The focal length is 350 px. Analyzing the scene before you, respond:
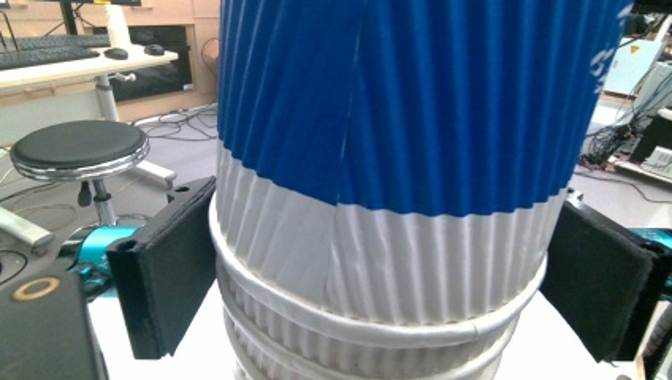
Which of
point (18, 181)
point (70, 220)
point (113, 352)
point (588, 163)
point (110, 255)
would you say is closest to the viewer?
point (110, 255)

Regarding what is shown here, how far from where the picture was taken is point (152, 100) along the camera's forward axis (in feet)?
8.48

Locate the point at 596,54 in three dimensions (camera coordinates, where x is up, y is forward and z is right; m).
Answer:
(0.015, 0.038, 0.029)

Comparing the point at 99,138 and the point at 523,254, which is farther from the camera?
the point at 99,138

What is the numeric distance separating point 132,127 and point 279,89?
1.26m

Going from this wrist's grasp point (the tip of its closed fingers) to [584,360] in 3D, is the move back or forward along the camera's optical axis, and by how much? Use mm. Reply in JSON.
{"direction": "forward", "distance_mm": 254}

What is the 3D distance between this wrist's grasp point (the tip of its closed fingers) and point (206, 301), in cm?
34.3

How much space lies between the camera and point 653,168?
2.19 meters

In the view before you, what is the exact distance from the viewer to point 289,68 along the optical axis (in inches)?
1.51

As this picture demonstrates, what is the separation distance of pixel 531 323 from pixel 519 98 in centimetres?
45.4

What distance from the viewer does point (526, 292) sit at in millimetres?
53

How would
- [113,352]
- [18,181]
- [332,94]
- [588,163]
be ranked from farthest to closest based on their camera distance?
1. [588,163]
2. [18,181]
3. [113,352]
4. [332,94]

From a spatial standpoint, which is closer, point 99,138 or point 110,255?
point 110,255

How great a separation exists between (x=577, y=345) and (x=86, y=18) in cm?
249.8

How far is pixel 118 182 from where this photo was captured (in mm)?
1766

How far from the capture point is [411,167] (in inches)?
1.50

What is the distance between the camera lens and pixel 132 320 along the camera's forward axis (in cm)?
6.5

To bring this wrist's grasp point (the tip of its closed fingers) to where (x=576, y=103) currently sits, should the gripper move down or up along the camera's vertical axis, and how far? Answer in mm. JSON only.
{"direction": "up", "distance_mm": 17}

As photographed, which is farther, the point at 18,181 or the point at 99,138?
the point at 18,181

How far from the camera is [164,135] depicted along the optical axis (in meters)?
2.35

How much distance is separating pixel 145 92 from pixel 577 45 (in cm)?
297.3

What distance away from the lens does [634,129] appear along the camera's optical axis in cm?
239.1

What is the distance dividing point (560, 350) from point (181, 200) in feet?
1.45

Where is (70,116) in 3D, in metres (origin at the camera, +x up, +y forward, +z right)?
(0.367, 1.702, -1.328)

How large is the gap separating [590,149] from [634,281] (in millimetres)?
2999

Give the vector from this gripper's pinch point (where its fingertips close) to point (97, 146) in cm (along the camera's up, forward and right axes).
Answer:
(13.0, 84.8, -68.3)

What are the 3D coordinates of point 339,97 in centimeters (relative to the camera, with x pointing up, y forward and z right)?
(1.0, 3.7, 0.0)
